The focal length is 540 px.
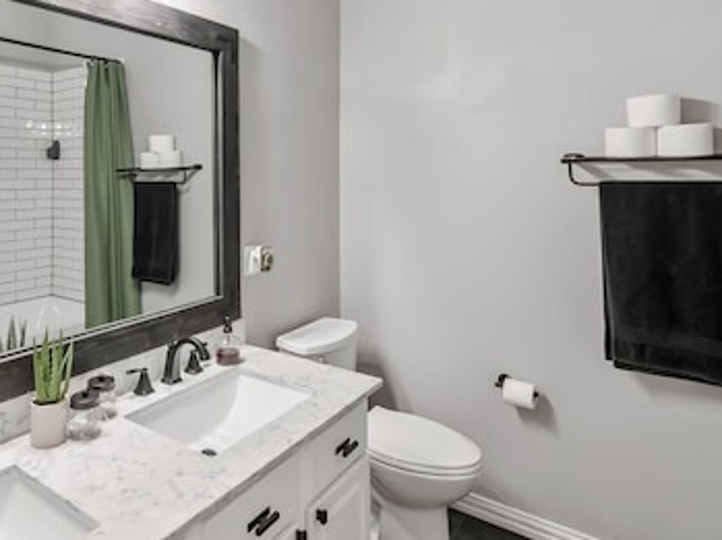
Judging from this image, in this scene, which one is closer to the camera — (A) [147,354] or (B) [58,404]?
(B) [58,404]

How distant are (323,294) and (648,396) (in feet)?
3.98

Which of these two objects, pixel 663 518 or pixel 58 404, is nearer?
pixel 58 404

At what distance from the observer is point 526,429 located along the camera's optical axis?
2370 mm

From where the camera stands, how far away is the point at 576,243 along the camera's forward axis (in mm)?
2169

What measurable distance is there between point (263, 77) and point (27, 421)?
1382 millimetres

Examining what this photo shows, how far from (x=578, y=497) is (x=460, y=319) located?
0.72 m

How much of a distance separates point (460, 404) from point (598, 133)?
1.19 m

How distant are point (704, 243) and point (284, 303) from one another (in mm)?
1398

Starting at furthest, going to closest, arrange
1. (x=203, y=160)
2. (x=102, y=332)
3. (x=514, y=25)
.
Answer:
(x=514, y=25), (x=203, y=160), (x=102, y=332)

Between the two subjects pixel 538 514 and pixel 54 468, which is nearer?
pixel 54 468

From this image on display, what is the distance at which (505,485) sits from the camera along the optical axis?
8.02ft

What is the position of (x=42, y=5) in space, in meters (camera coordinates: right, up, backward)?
(-0.77, 0.64, -1.12)

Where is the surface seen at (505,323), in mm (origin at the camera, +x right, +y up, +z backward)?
(531, -184, -2329)

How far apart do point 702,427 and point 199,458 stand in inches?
66.9

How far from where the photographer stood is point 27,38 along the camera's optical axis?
1137 millimetres

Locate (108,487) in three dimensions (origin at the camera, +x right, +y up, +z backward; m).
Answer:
(-0.49, -0.41, -1.03)

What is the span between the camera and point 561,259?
220 cm

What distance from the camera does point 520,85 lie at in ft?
7.05

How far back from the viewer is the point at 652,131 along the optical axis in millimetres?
1908

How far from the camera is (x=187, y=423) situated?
153cm

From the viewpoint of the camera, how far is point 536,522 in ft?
7.90

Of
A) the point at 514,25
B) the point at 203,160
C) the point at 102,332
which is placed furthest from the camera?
the point at 514,25
